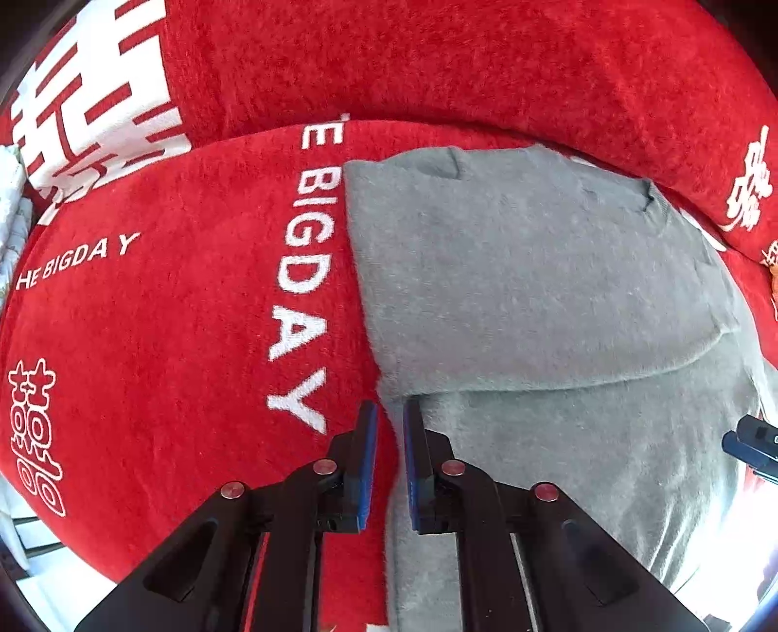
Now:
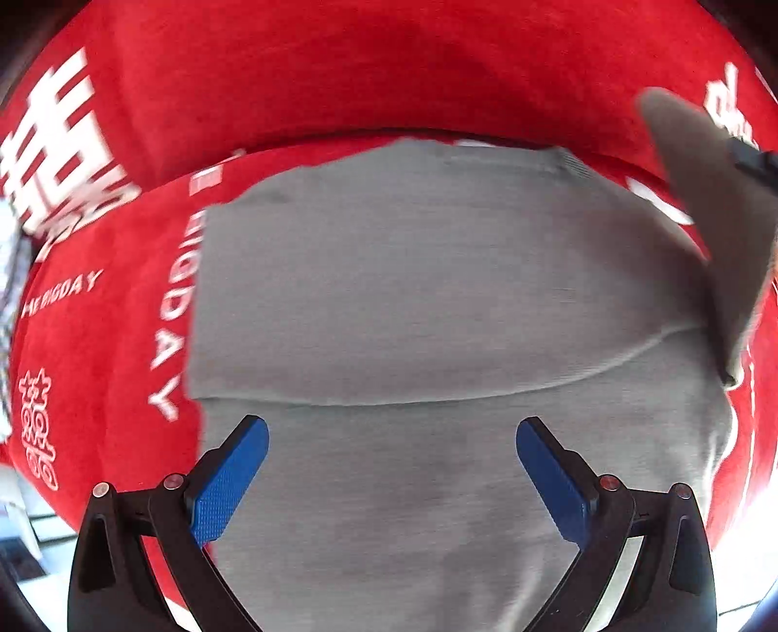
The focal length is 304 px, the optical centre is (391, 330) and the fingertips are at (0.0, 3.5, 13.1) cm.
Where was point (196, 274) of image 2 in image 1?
[335, 240]
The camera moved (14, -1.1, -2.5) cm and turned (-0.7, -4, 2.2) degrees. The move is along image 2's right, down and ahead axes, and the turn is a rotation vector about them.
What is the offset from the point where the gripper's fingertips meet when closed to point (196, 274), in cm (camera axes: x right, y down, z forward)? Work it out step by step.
Match in image 1: (335, 240)
Lens distortion: too large to triangulate
Depth by eye ≈ 21.5 cm
Right of the camera ≈ -16.6 cm
Down from the camera ≈ -4.7 cm
Offset = (right, down, depth) − fingertips = (-16.6, -4.7, 21.5) − (0.0, 3.5, 13.1) = (-16.6, -8.2, 8.4) cm
Between the fingers? no
